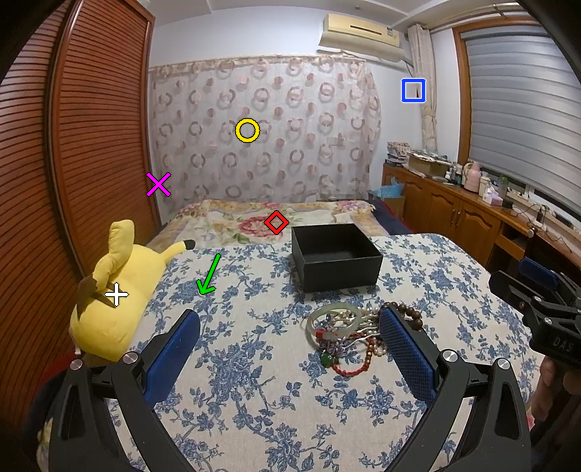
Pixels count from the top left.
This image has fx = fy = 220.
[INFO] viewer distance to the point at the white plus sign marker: 0.44 meters
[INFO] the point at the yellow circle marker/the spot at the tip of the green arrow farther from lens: the point at the yellow circle marker
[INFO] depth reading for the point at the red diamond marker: 1.31 meters
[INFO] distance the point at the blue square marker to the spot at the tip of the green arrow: 2.78 meters
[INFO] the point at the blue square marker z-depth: 1.77 meters
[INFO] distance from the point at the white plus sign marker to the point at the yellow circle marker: 1.90 meters
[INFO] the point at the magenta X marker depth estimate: 1.98 meters
